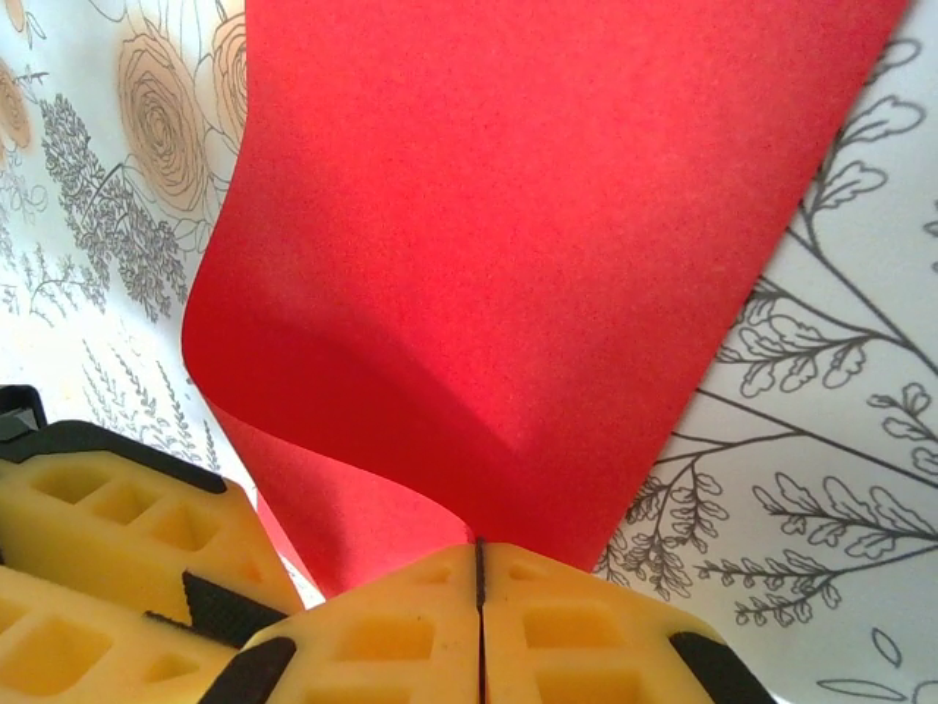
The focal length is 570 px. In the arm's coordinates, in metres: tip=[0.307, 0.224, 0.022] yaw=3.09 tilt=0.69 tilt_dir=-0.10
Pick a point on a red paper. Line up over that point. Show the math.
Red paper: at (541, 263)
Going straight down, the gripper lands at: (513, 539)
Gap right in the image ≈ 0.003 m
Gap up in the image ≈ 0.049 m
Image right, in the arm's axes = (cos(yaw), sin(yaw)) = (cos(3.09), sin(3.09)) = (-0.999, 0.052)
Image up, in the arm's axes = (-sin(yaw), cos(yaw)) = (-0.052, -0.999)
Move = gap right · image right + gap up · image up = 0.003 · (-0.999, 0.052) + 0.049 · (-0.052, -0.999) = (-0.006, -0.049) m
New position = tip + move = (0.307, 0.224) + (-0.006, -0.049) = (0.301, 0.175) m
Distance to move = √((-0.006)² + (-0.049)²) = 0.049 m
Lined up before the move (within 0.02 m)? 0.049 ≥ 0.02, so no
